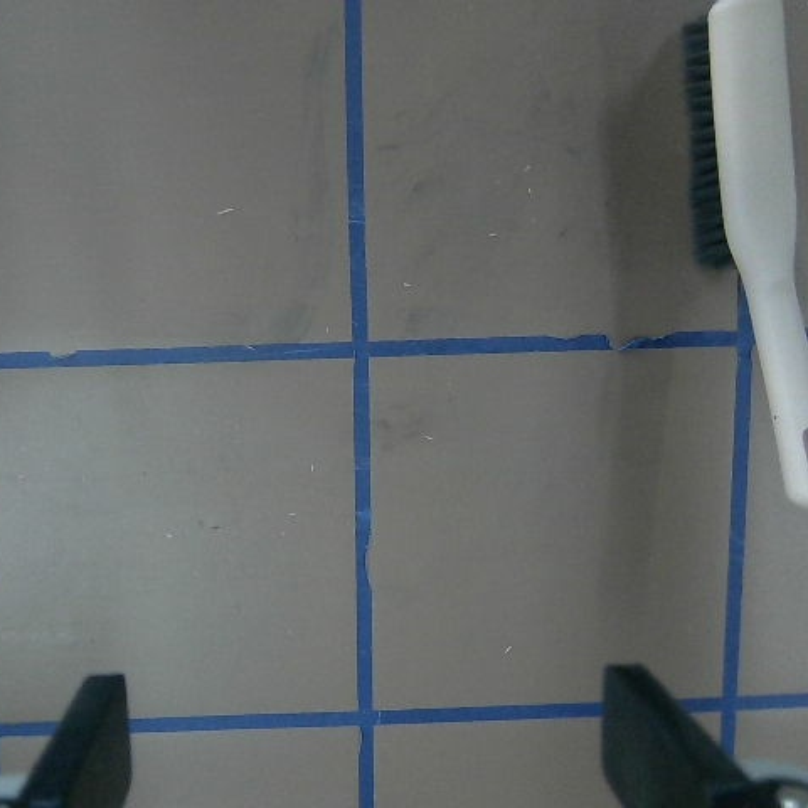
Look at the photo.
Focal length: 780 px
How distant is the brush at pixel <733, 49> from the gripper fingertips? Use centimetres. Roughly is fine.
Close to 41 cm.
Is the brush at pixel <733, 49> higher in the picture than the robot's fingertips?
Yes.
